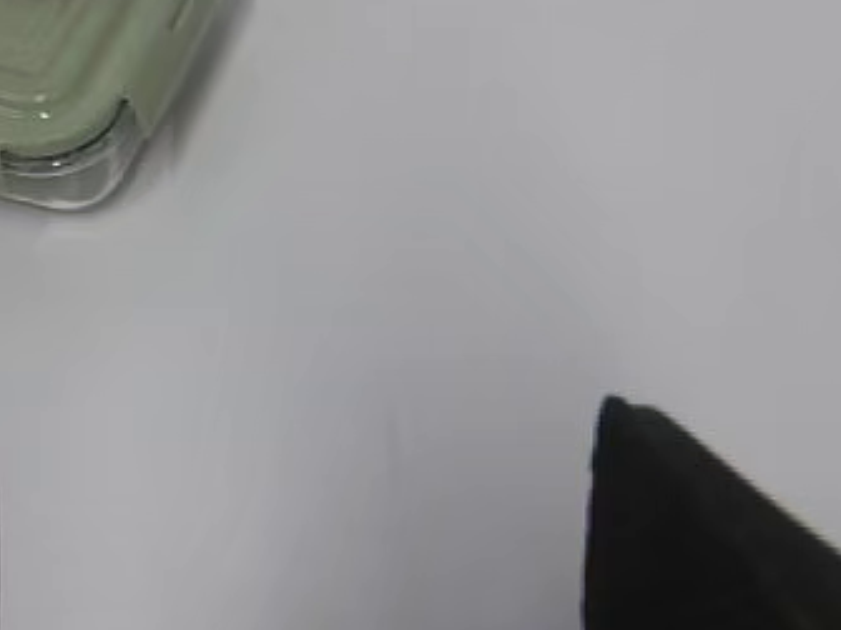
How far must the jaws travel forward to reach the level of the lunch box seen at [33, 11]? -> about 29.4 cm
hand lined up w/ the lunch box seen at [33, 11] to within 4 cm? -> nope
